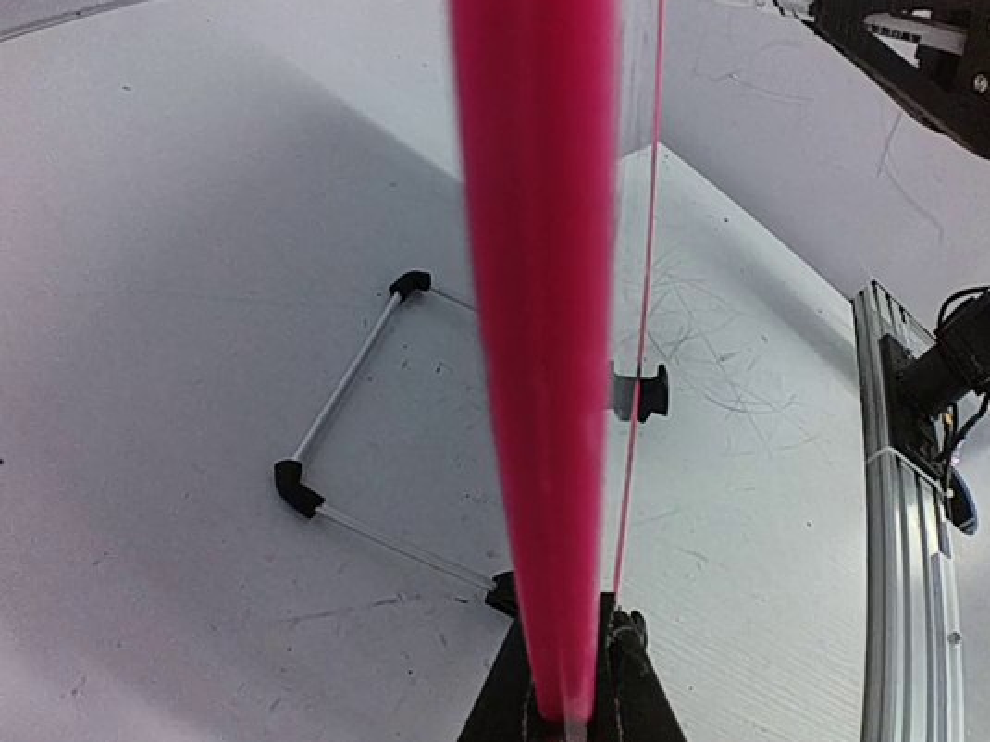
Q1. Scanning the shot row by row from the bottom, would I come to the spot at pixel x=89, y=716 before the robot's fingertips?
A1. yes

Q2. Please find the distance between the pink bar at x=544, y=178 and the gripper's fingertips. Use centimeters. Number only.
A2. 8.4

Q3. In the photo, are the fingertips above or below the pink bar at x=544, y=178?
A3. below

